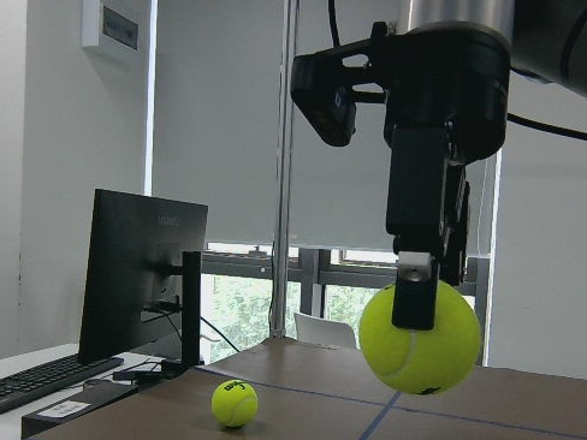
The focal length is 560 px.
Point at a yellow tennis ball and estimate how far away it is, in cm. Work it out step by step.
Location: (417, 362)
Edge pixels: (360, 343), (480, 334)
Apparent size = sqrt((480 - 360)^2 + (343 - 334)^2) = 120 px
Physical size: about 6.5 cm
Distance = focal length * physical size / apparent size = 560 * 6.5 / 120 = 30.3 cm
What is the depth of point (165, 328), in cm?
125.9
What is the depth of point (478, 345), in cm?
30.3
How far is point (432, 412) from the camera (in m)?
0.928
